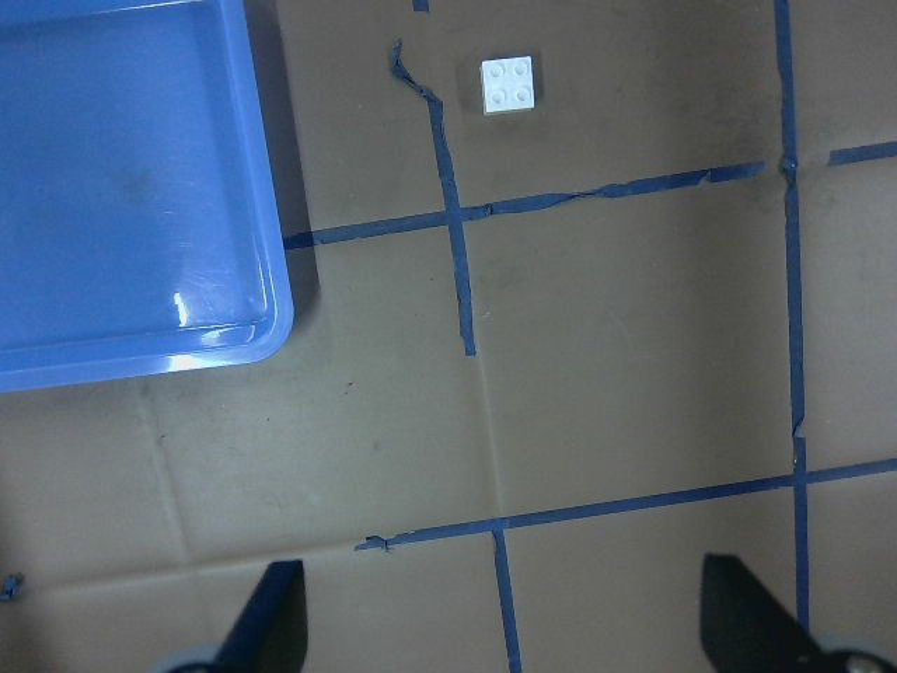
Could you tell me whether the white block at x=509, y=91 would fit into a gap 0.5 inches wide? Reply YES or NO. NO
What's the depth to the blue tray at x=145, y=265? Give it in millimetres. about 458 millimetres
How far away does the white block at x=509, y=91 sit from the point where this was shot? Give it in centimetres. about 42.2 centimetres
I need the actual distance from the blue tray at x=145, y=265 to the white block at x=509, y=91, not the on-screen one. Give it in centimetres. about 28.0 centimetres
